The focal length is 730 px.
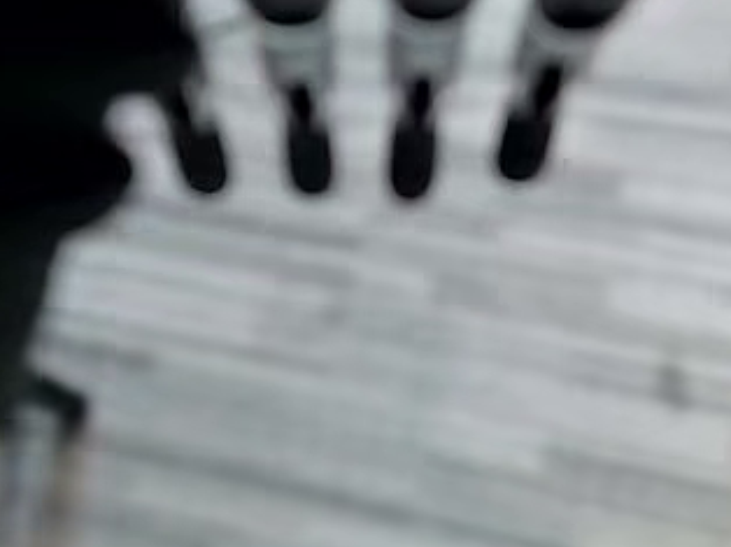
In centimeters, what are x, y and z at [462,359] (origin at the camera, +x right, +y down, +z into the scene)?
(8.7, 7.7, 64.7)

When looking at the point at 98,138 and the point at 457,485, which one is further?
the point at 457,485

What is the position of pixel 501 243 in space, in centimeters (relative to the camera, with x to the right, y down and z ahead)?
(13.0, -2.8, 69.4)

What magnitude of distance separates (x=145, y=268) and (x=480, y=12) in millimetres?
449

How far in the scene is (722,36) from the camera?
2.577ft

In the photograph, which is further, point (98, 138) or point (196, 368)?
point (196, 368)

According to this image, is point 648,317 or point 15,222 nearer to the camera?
point 15,222

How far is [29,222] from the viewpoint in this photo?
0.227ft

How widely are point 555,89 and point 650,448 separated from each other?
1.786 feet

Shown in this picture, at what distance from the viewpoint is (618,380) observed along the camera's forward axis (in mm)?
634

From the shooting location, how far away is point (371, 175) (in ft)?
2.397

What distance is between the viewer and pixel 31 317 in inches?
3.14

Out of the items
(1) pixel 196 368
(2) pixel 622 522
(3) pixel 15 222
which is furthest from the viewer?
(1) pixel 196 368

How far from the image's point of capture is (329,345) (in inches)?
25.89

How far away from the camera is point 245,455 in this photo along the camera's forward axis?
0.619m

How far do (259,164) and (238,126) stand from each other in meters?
0.051

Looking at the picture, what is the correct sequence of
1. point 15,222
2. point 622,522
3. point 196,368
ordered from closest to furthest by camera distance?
point 15,222
point 622,522
point 196,368

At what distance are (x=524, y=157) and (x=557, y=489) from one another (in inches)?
19.77

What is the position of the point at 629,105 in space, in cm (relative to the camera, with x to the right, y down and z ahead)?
(27.0, -17.0, 75.3)

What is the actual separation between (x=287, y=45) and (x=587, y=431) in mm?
550

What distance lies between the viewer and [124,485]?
61.3cm

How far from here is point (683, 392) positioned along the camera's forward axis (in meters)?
0.627

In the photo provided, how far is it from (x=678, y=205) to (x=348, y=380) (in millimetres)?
359
